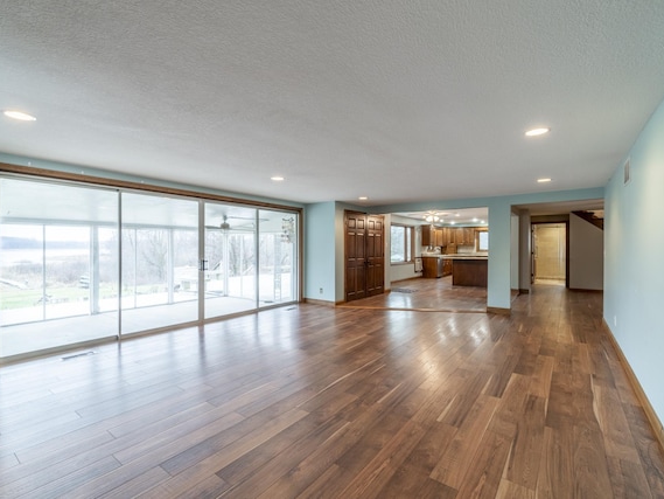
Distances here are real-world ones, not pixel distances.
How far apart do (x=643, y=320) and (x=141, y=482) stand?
392cm

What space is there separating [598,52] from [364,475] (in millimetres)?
2595

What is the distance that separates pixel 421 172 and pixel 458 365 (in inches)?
98.2

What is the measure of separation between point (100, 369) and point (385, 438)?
317 cm

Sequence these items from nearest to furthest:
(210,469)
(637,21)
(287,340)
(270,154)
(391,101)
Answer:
1. (637,21)
2. (210,469)
3. (391,101)
4. (270,154)
5. (287,340)

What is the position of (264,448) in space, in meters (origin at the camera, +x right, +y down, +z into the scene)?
(-0.45, 1.30, 2.13)

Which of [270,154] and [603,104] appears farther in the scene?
[270,154]

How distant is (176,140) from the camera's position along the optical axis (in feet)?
10.3

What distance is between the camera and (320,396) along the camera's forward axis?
112 inches

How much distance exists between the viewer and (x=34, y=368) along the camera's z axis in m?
3.56

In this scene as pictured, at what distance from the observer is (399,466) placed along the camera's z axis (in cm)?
195

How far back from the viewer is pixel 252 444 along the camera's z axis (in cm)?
217

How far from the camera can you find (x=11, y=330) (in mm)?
5208

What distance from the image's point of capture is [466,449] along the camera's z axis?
2.12 meters

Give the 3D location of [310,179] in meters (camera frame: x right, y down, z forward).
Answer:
(-0.32, -1.07, 4.94)

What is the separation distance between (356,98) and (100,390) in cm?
338

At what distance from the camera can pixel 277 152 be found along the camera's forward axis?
352 centimetres

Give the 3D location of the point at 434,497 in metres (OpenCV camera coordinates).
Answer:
(0.53, 1.29, 1.71)

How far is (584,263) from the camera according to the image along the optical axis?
942 cm

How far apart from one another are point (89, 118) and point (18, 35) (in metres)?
1.14

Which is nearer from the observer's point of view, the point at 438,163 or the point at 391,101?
the point at 391,101

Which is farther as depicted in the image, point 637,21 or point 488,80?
point 488,80

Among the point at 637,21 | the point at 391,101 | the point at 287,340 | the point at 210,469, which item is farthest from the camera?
the point at 287,340
